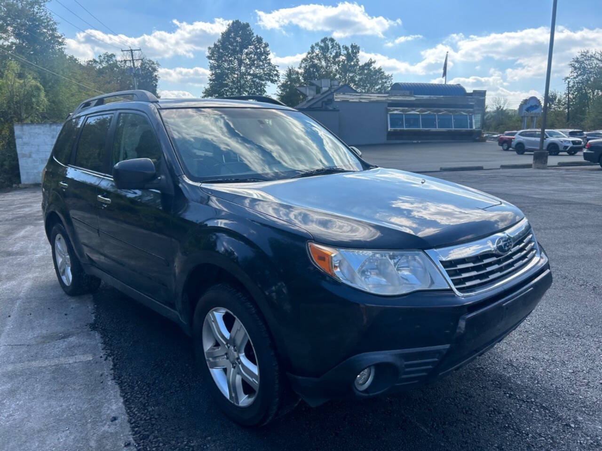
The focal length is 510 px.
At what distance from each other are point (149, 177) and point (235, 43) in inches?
3221

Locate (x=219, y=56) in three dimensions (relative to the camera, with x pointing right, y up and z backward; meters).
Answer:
(-12.76, 26.51, -79.56)

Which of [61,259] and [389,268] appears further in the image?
[61,259]

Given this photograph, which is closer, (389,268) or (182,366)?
(389,268)

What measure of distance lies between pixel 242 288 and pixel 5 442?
5.25 ft

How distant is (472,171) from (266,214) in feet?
64.7

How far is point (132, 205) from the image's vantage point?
3.66 m

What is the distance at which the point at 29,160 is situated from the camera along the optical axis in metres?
19.2

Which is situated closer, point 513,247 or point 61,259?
point 513,247

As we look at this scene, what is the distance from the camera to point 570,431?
274 centimetres

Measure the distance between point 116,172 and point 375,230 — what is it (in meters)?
1.81

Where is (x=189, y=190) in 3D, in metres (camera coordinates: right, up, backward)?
(-0.70, 0.22, -3.20)

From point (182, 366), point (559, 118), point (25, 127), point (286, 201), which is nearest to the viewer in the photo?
point (286, 201)

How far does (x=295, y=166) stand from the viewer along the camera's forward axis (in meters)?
3.79

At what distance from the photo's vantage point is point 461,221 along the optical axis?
2.71m

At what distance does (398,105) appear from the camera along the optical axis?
4622 cm

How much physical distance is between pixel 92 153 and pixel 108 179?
624mm

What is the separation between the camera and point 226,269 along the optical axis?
9.03 feet

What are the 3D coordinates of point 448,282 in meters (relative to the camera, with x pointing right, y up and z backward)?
(0.70, -0.27, -2.41)

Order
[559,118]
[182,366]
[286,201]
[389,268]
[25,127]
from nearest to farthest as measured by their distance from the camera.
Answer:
[389,268] → [286,201] → [182,366] → [25,127] → [559,118]

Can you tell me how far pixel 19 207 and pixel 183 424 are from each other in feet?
40.7

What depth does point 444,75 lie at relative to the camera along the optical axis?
6650 centimetres

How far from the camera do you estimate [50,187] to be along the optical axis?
212 inches
